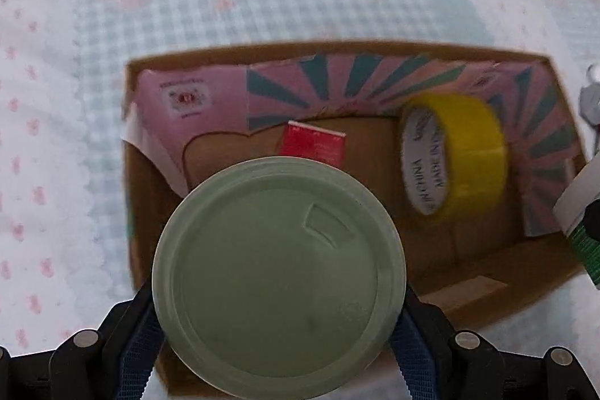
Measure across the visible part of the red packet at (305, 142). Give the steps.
True size ≈ 4.1 cm
Edges: (282, 137), (344, 151)
Size in the image = sqrt((344 - 282)^2 + (151 - 137)^2) = 64 px
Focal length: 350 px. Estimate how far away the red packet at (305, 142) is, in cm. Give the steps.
Depth = focal length * true size / size in the image = 350 * 4.1 / 64 = 22.4 cm
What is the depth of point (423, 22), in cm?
29.8
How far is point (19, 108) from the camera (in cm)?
23.8
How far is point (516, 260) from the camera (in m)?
0.220
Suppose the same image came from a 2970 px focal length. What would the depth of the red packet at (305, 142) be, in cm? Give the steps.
Depth = focal length * true size / size in the image = 2970 * 4.1 / 64 = 190.3 cm
